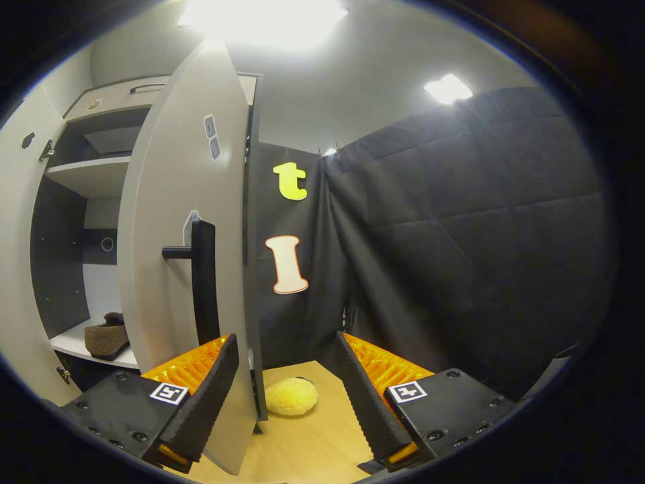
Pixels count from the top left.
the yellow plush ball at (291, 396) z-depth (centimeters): 46.7
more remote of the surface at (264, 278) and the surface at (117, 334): surface at (264, 278)
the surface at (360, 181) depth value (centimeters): 113.7
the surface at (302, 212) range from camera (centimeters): 118.5
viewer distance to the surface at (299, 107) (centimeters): 128.9
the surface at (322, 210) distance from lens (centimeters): 126.4
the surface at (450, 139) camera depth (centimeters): 70.5
